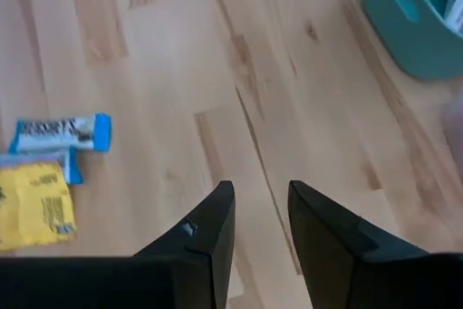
the yellow packet near 25,204 alignment move from the gripper's centerline (cm) = left: 19.0 / down: 7.5
the yellow packet near 25,204 z-depth (cm) = 24.5
